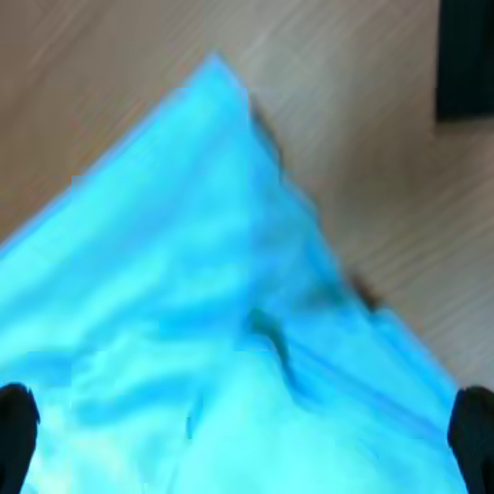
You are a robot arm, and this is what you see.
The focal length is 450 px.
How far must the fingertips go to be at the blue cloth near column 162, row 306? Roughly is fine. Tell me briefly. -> Close to 0.22 m.
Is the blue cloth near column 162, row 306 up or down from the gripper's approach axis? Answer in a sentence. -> The gripper should go down.
